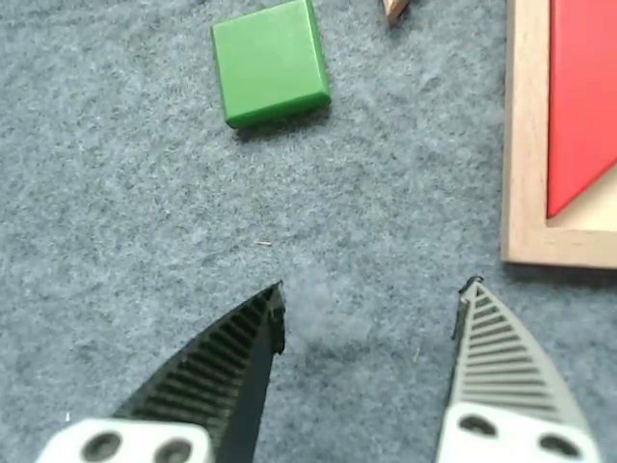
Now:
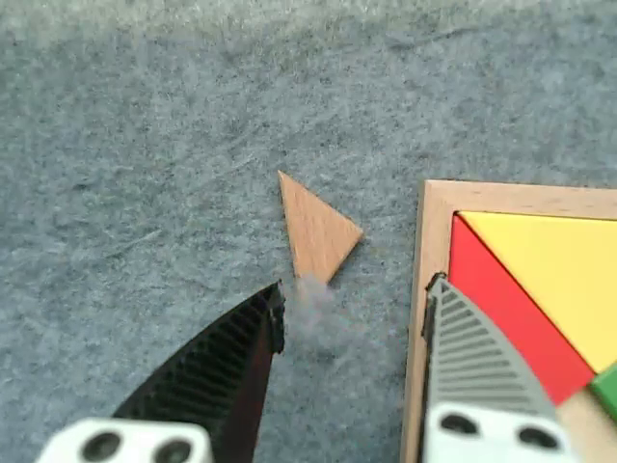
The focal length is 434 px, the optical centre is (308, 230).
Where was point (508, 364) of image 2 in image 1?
on the gripper
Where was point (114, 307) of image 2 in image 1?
[196, 47]
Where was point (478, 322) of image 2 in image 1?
on the gripper
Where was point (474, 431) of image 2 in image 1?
on the gripper
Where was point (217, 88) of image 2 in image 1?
out of view
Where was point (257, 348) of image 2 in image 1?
on the gripper
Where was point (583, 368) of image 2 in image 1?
out of view
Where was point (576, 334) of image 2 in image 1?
out of view
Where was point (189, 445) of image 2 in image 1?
on the gripper
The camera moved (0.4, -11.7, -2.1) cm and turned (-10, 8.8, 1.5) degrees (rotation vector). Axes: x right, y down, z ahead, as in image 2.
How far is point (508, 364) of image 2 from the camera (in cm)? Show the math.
Same point in image 1: it moves with the camera, so can't triangulate
Estimated depth ≈ 8.9 cm
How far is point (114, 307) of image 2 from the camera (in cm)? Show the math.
Same point in image 1: (196, 47)
Lens distortion: small
With the camera's turn undone = (196, 47) rotated by (10, -8.8, -1.5) degrees = (99, -60)
Shift in y = -60 − 307 = -367 px
Pixels from centre = -60 − 230 = -290 px
Depth = (focal length × move down − pixels from centre × move ahead) ÷ shift = (434 × (-11.7) − (-290) × (-2.1)) ÷ (-367) = (-5077.8 − 609) ÷ (-367) = -5686.8 ÷ (-367) = 15.5 cm
